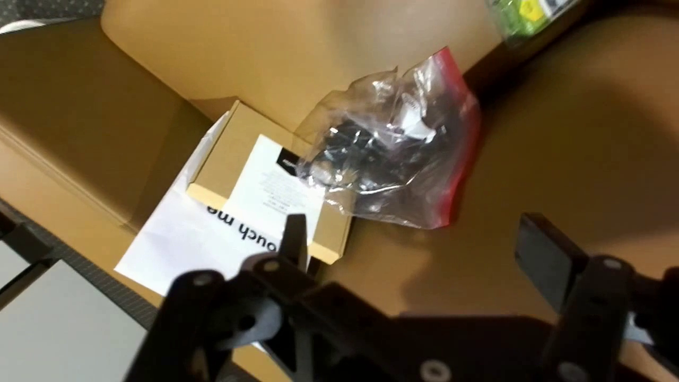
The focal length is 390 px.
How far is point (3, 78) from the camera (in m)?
0.432
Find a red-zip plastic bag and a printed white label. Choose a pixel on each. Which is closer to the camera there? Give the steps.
Red-zip plastic bag: at (390, 129), depth: about 48.9 cm
Printed white label: at (269, 194), depth: about 54.7 cm
Depths: 48.9 < 54.7
Answer: red-zip plastic bag
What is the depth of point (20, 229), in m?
1.368
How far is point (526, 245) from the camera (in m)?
0.154
